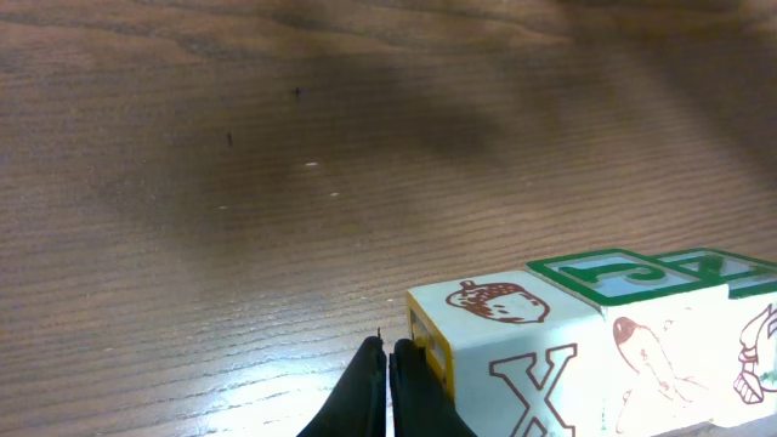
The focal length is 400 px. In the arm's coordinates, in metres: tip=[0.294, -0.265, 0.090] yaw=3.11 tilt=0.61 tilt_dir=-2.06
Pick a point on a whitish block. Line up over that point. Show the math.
Whitish block: at (508, 334)
Spot straight below the gripper: (329, 306)
Gap right in the image ≈ 0.019 m
Gap up in the image ≈ 0.010 m (measured in the arm's xy plane; from this camera angle, the point appears below the landing spot)
Image right, in the arm's axes = (cos(yaw), sin(yaw)) = (cos(3.11), sin(3.11)) = (-1.000, 0.032)
Image up, in the arm's axes = (-sin(yaw), cos(yaw)) = (-0.032, -1.000)
Move = gap right × image right + gap up × image up = 0.019 × (-1.000, 0.032) + 0.010 × (-0.032, -1.000) = (-0.019, -0.009) m
New position = tip + move = (0.294, -0.265) + (-0.019, -0.009) = (0.275, -0.274) m
Length of the move = √((-0.019)² + (-0.009)²) = 0.021 m
Already lined up (within 0.02 m)? 0.021 ≥ 0.02, so no
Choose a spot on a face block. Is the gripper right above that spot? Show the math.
Face block: at (746, 364)
Spot straight below the gripper: (329, 306)
Gap right in the image ≈ 0.087 m
Gap up in the image ≈ -0.001 m
Image right, in the arm's axes = (cos(yaw), sin(yaw)) = (cos(3.11), sin(3.11)) = (-1.000, 0.032)
Image up, in the arm's axes = (-sin(yaw), cos(yaw)) = (-0.032, -1.000)
Move = gap right × image right + gap up × image up = 0.087 × (-1.000, 0.032) + (-0.001) × (-0.032, -1.000) = (-0.087, 0.004) m
New position = tip + move = (0.294, -0.265) + (-0.087, 0.004) = (0.207, -0.261) m
Length of the move = √((-0.087)² + 0.004²) = 0.087 m
Lined up (within 0.02 m)? 0.087 ≥ 0.02, so no
